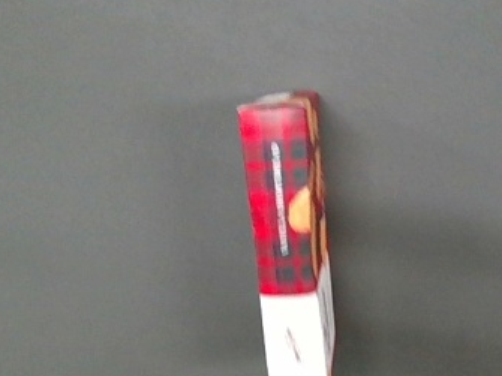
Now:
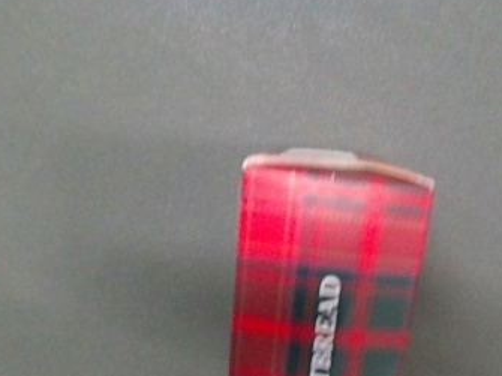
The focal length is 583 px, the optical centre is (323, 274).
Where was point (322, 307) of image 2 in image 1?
[272, 152]
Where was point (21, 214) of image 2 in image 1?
[147, 148]
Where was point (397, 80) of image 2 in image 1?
[310, 47]
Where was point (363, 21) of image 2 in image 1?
[288, 22]
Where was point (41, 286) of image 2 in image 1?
[162, 182]
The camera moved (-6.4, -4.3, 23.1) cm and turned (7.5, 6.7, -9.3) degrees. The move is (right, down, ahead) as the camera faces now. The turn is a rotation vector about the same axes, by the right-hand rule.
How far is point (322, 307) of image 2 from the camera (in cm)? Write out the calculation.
Match in image 1: (272, 152)
Lens distortion: small
With the camera's turn undone = (272, 152) rotated by (-7.5, -6.7, 9.3) degrees = (218, 216)
Parallax in x = 218 - 322 = -104 px
Pixels from centre = 218 - 323 = -105 px
Depth = (focal length * move right - pixels from centre * move ahead) / parallax = (583 * (-6.4) - (-105) * 23.1) / (-104) = (-3731.2 - (-2425.5)) / (-104) = -1305.7 / (-104) = 12.6 cm
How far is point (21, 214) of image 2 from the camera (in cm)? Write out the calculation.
Match in image 1: (147, 148)
Lens distortion: small
With the camera's turn undone = (147, 148) rotated by (-7.5, -6.7, 9.3) degrees = (92, 190)
Parallax in x = 92 - 21 = 71 px
Pixels from centre = 92 - 323 = -231 px
Depth = (focal length * move right - pixels from centre * move ahead) / parallax = (583 * (-6.4) - (-231) * 23.1) / 71 = (-3731.2 - (-5336.1)) / 71 = 1604.9 / 71 = 22.6 cm
